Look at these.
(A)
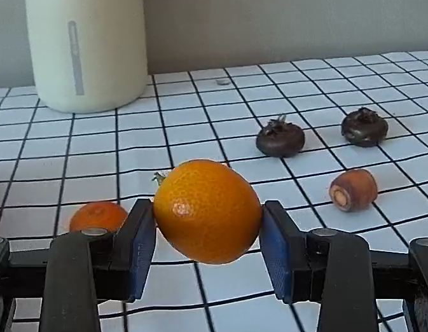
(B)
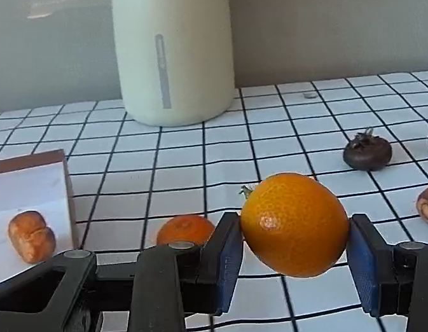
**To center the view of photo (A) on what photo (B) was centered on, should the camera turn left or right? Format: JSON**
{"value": "left"}

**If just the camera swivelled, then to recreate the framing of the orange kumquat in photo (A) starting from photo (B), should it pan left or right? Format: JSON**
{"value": "right"}

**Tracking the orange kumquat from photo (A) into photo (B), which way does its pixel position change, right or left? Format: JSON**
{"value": "right"}

